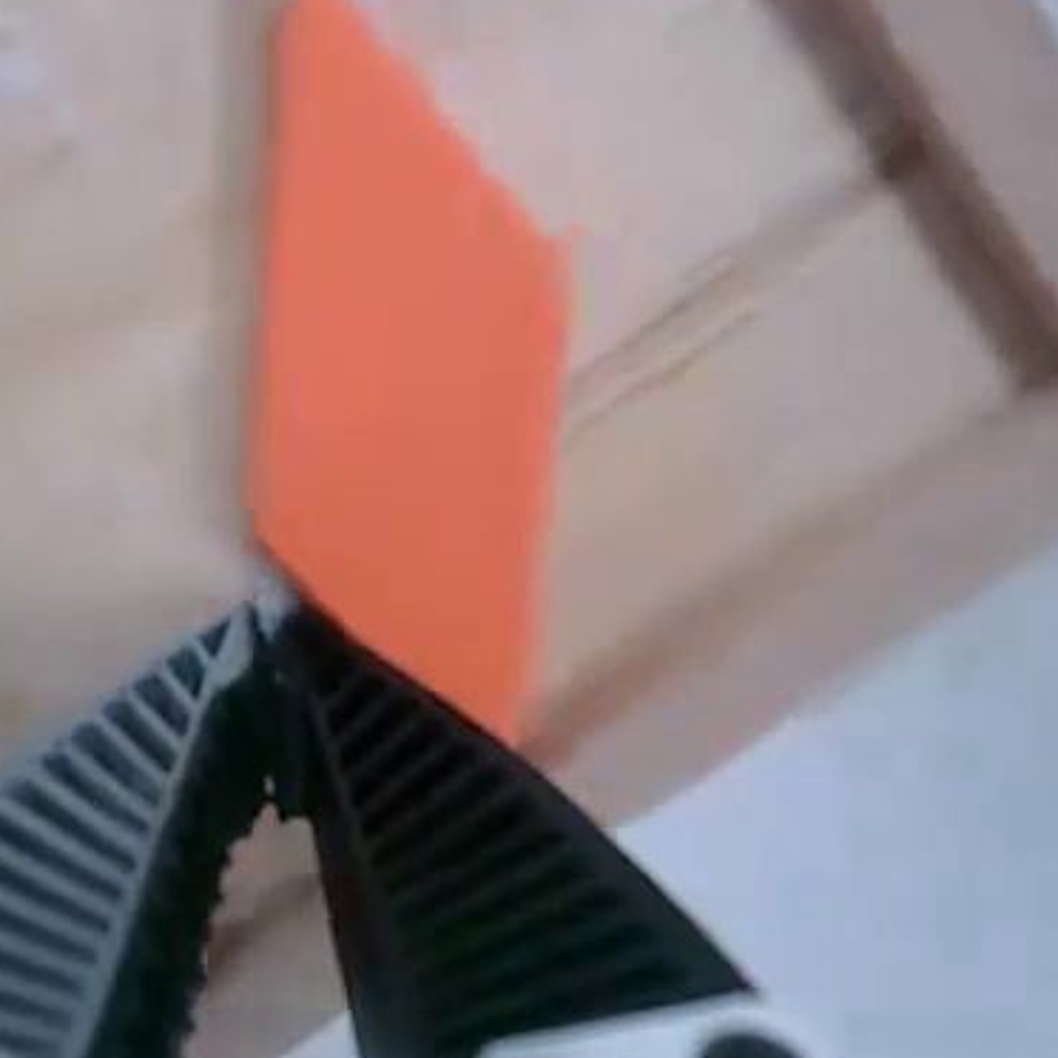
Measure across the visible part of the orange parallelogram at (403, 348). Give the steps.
Actual size ≈ 2.7 cm
Edges: (255, 337), (561, 361)
Size in pixels = √((561 − 255)² + (361 − 337)²) = 307 px
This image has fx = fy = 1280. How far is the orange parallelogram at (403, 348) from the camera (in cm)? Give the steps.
Distance from the camera = focal length × actual size / size in pixels = 1280 × 2.7 / 307 = 11.3 cm
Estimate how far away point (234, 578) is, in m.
0.12
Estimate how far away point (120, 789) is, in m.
0.10
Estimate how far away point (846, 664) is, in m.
0.12
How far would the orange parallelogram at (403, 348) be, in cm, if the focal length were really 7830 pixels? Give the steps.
Distance from the camera = focal length × actual size / size in pixels = 7830 × 2.7 / 307 = 68.9 cm
